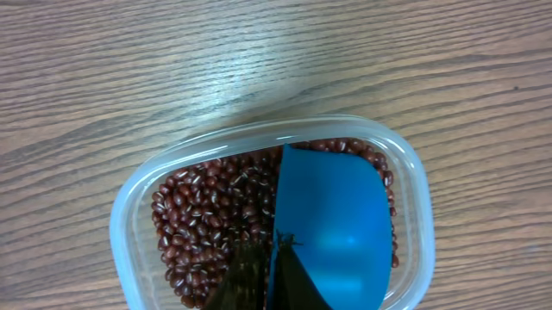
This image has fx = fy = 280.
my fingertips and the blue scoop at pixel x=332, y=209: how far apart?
3.7 cm
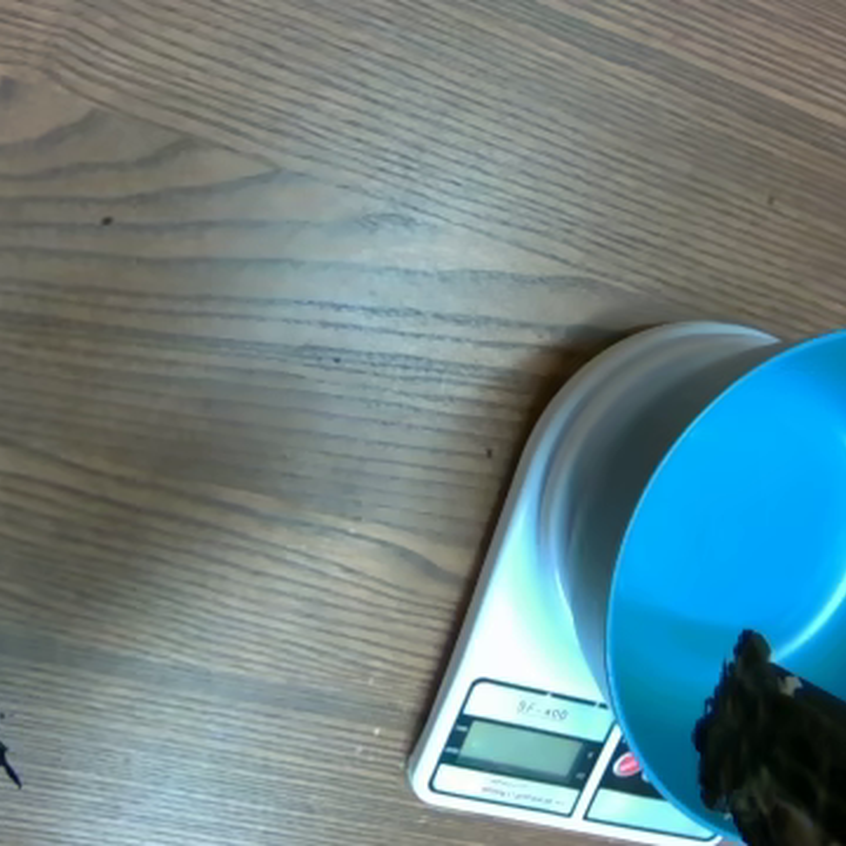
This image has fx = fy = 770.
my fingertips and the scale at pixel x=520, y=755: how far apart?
24.7 cm
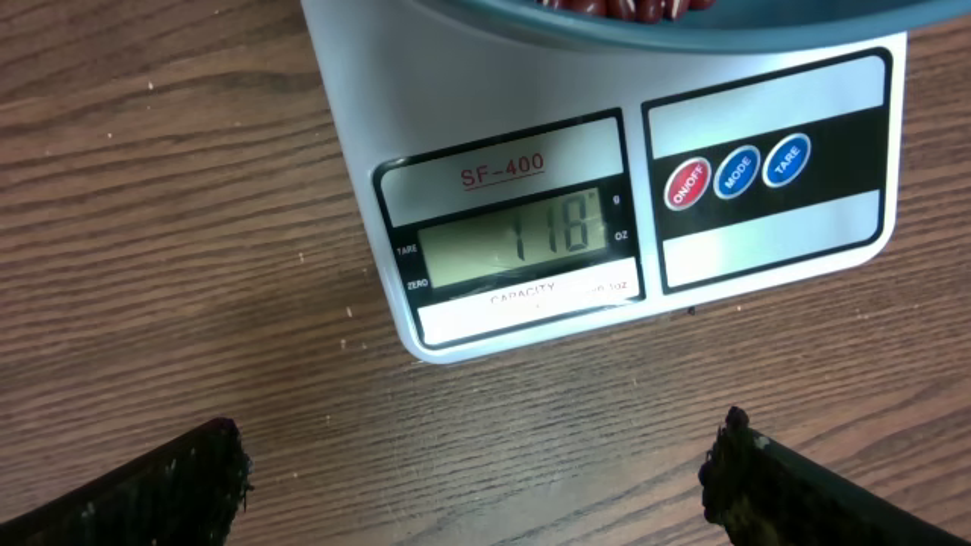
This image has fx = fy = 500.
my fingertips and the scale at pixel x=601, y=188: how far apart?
7.8 cm
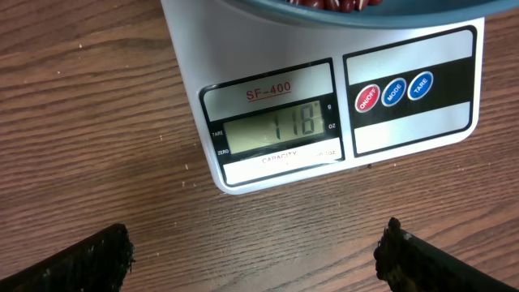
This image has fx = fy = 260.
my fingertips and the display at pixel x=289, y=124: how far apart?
6.6 cm
